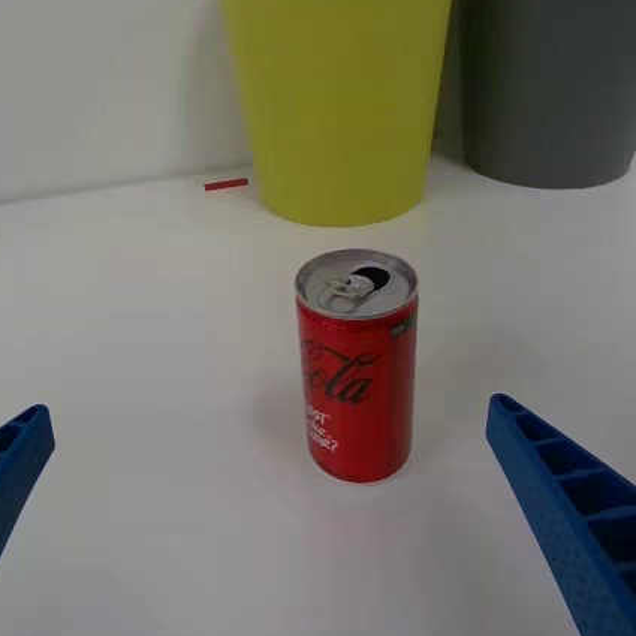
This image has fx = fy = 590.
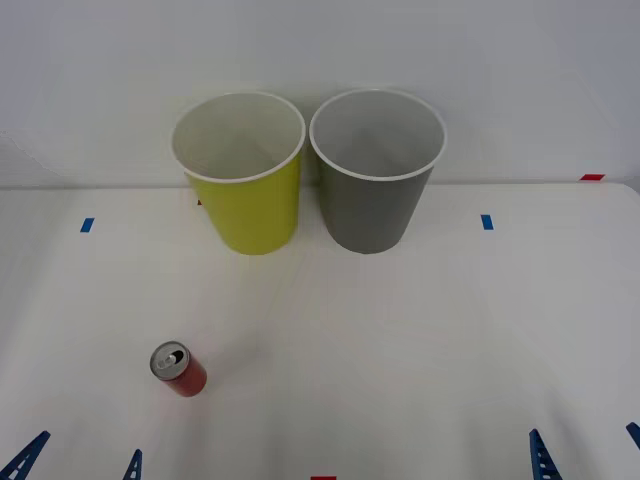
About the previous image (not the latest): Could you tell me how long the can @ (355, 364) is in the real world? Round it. 0.11m
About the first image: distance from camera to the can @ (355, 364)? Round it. 0.24m
